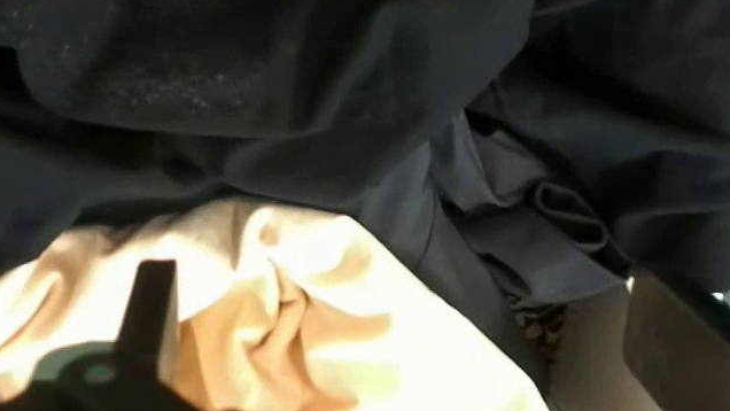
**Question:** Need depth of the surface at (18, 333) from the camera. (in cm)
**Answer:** 31.8 cm

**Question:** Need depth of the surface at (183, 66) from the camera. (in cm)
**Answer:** 26.9 cm

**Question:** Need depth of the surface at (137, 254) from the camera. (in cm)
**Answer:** 32.0 cm

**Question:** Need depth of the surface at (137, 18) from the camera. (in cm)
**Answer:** 27.4 cm

